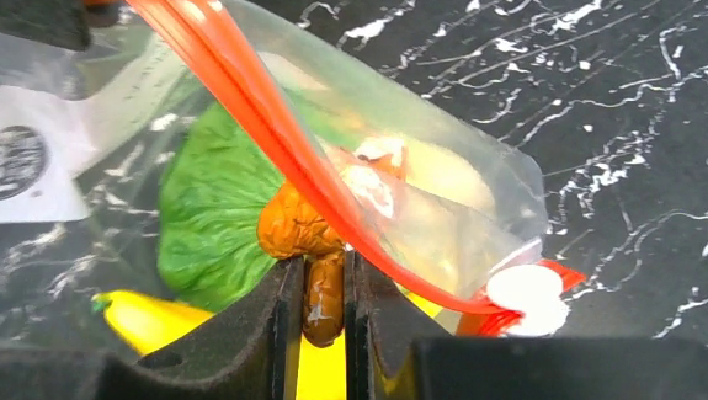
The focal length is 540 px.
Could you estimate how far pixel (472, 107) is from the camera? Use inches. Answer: approximately 14.3 in
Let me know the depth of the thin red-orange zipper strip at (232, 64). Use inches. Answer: approximately 3.4 in
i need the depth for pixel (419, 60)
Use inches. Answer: approximately 15.0 in
